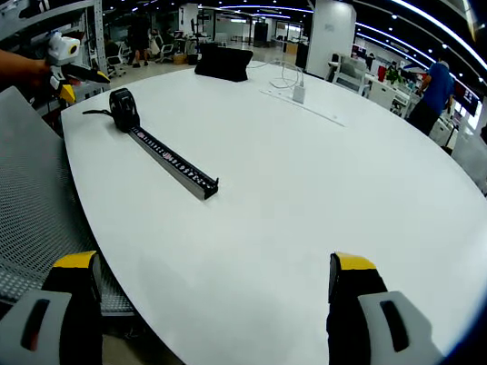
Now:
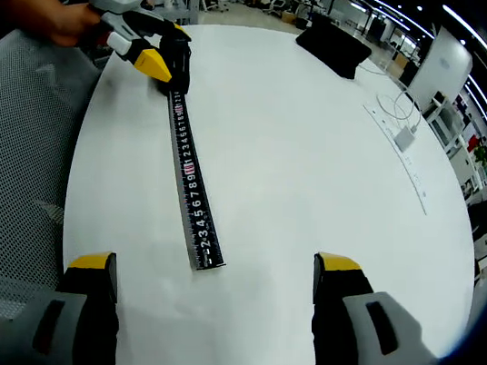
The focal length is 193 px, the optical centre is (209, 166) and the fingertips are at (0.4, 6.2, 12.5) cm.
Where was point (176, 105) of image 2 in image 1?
[138, 134]
